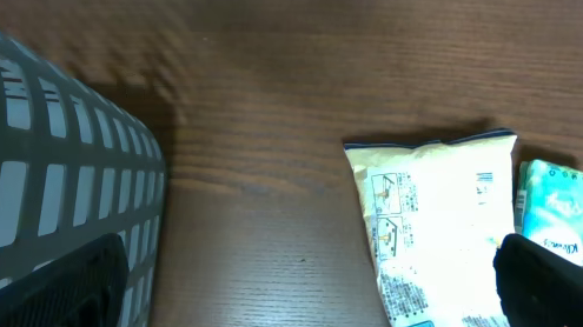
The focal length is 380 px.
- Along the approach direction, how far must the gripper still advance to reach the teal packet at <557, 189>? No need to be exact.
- 7 inches
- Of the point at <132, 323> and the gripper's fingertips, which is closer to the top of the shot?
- The gripper's fingertips
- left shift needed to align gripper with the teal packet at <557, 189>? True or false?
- False
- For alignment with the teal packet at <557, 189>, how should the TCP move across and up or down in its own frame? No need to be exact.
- Right by 8 inches, down by 4 inches
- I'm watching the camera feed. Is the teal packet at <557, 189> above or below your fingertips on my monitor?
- Above
